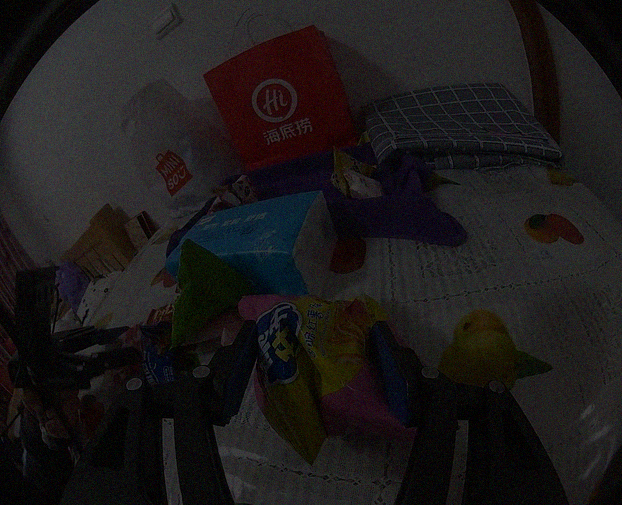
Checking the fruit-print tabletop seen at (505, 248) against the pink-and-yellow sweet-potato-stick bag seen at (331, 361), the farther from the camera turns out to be the fruit-print tabletop.
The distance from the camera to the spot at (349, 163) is 27.6 centimeters.
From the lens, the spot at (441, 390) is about 6.2 centimeters away.
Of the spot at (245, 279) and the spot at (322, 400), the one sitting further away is the spot at (245, 279).
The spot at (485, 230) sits 18.3 centimeters from the camera.
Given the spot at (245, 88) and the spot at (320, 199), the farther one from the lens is the spot at (245, 88).
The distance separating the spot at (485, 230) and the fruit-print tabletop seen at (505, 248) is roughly 3.1 centimeters.
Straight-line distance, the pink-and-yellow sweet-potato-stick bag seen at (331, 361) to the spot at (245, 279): 11.5 centimeters.
